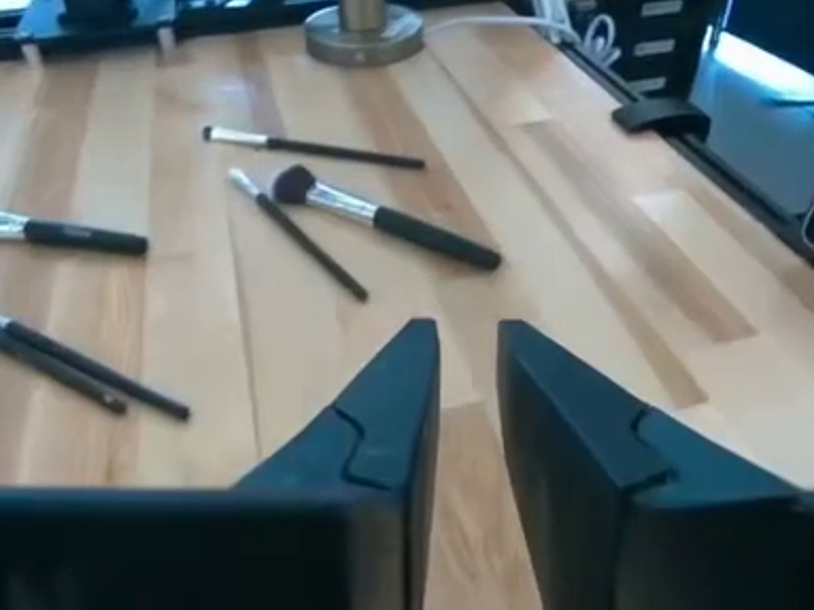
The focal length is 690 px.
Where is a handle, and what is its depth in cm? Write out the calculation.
Pixel: (396, 224)
Edges: (375, 215), (499, 264)
Size in pixels = √((499 − 375)² + (264 − 215)²) = 133 px
Actual size ≈ 7.1 cm
Distance = focal length × actual size ÷ size in pixels = 690 × 7.1 ÷ 133 = 36.8 cm
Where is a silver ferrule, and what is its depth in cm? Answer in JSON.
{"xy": [326, 196], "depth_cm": 38.3}
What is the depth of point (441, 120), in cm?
46.5
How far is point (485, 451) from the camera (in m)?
0.259
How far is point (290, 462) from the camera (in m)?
0.063
